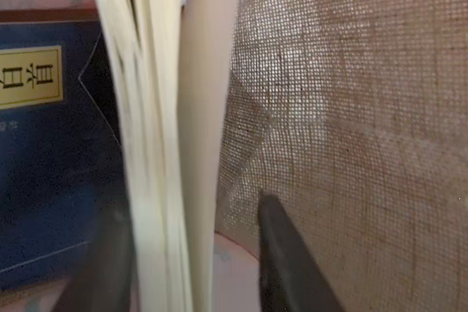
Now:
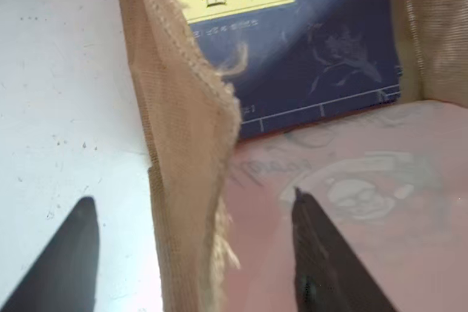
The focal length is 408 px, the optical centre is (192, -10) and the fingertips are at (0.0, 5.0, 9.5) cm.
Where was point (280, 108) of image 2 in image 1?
[19, 257]
